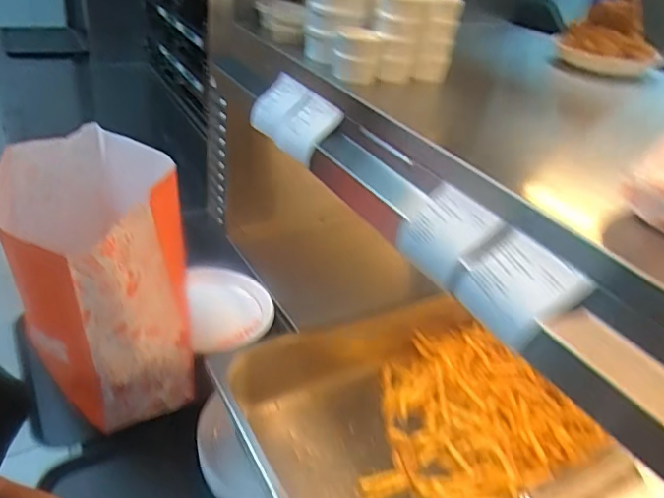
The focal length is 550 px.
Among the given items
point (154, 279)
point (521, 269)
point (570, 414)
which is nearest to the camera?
point (521, 269)

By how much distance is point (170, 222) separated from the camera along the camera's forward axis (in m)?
0.680

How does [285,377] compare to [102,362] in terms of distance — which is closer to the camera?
[102,362]

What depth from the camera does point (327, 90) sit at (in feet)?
2.284

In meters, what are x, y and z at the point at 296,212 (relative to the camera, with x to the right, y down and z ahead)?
(-0.082, -0.085, 1.278)

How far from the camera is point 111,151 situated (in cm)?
73.6

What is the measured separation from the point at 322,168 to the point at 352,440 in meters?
0.359

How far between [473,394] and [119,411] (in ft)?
1.533

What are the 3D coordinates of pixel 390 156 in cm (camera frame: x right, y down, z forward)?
(6.5, -10.3, 62.5)

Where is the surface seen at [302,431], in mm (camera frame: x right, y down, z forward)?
(-39, 239, 727)

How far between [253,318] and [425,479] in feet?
1.345

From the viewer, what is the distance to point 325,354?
80.2 centimetres

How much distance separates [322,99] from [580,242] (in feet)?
1.190

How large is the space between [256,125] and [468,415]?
19.46 inches

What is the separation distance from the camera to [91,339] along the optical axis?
0.604 meters

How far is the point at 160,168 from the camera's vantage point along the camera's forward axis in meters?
0.698

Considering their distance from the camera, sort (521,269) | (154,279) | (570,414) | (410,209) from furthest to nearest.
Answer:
(570,414) → (154,279) → (410,209) → (521,269)

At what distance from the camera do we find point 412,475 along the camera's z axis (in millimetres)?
688

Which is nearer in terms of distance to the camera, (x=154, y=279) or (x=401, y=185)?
(x=401, y=185)

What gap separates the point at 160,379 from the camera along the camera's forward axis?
0.708 meters

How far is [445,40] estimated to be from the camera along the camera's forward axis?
29.02 inches

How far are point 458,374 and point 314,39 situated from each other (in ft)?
1.655

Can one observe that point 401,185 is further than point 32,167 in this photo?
No
